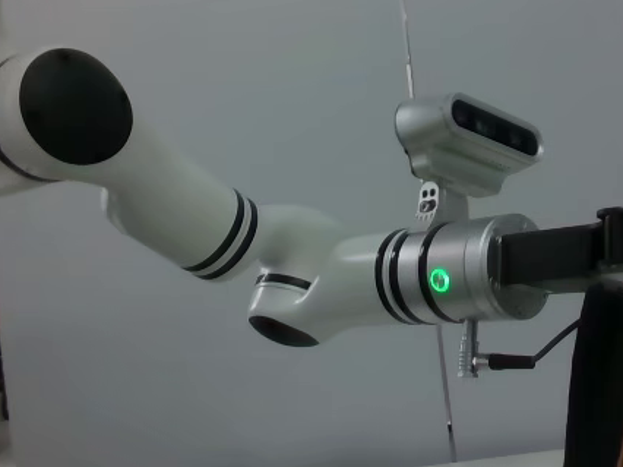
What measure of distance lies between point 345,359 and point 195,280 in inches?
6.00

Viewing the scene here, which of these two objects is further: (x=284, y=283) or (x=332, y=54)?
(x=332, y=54)

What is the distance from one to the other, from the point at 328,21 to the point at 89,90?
40.0 centimetres

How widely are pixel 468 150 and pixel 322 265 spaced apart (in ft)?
0.37

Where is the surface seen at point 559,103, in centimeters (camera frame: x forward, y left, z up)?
(78.3, -22.4, 11.8)

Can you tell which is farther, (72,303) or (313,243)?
(72,303)

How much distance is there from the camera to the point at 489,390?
803mm

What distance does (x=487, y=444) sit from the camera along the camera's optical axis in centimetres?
80.6

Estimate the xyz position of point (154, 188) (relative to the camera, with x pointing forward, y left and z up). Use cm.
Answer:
(46.4, 8.1, 2.4)

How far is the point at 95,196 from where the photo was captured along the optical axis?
2.627 ft

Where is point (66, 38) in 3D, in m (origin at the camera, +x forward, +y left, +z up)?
(0.789, 0.213, 0.171)

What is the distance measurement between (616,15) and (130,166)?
0.52 metres

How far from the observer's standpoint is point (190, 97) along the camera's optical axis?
2.596 feet

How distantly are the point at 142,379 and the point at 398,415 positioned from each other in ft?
0.76

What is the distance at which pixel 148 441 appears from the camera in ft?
2.68

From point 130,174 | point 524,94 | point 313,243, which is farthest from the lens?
point 524,94

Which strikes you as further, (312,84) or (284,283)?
(312,84)

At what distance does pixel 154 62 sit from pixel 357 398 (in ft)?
1.15

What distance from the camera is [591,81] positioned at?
781 mm

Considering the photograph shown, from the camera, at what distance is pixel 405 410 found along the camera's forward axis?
0.81 m

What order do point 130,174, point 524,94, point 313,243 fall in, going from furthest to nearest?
point 524,94, point 313,243, point 130,174

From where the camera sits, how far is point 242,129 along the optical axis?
2.596ft

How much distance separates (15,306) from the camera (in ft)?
2.66
